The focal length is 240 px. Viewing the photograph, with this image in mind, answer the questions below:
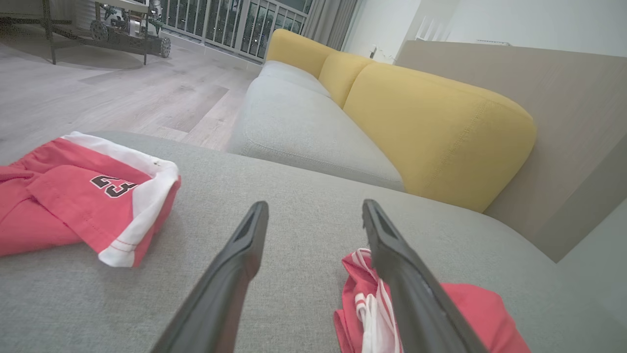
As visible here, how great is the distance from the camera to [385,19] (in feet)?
7.154

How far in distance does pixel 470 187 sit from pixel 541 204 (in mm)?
210

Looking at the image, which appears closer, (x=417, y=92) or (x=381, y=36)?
(x=417, y=92)

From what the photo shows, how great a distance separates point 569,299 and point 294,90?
4.241 feet

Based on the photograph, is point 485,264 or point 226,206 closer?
point 226,206

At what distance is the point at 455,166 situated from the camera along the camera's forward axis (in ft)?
2.464

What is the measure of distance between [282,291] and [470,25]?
2.058 meters

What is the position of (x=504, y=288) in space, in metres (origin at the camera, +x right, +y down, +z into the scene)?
(0.305, 0.163, 0.373)

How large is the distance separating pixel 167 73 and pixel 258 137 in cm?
200.0

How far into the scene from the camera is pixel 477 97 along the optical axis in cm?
71.3

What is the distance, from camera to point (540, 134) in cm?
77.1

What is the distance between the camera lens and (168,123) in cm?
129.1

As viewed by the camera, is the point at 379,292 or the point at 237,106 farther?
the point at 237,106

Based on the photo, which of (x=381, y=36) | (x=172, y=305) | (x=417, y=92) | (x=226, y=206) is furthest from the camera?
(x=381, y=36)

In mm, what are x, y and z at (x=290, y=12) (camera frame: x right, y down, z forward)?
(-359, -2532, 3405)

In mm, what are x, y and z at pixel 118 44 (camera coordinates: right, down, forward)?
(-1789, -1293, 2078)

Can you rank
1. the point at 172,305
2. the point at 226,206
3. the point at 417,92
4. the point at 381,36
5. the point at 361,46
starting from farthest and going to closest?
the point at 361,46
the point at 381,36
the point at 417,92
the point at 226,206
the point at 172,305

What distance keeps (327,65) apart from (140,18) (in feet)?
6.197

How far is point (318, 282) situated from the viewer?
10.29 inches

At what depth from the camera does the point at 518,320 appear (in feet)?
1.058

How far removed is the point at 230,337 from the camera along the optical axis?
0.209 ft

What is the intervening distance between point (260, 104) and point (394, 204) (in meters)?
0.647

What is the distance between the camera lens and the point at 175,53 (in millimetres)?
2887
